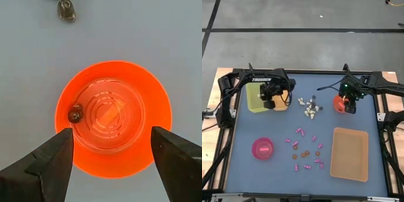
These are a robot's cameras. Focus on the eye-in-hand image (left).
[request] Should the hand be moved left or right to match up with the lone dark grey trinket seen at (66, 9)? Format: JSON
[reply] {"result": "left"}
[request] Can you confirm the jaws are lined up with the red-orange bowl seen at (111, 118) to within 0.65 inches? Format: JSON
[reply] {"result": false}
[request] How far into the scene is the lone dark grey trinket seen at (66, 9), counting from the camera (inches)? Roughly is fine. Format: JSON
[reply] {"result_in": 8}
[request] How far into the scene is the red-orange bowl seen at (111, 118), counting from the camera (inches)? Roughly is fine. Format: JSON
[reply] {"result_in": 9}
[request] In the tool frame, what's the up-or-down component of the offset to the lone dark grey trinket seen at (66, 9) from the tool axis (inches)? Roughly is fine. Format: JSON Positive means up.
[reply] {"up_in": 3}
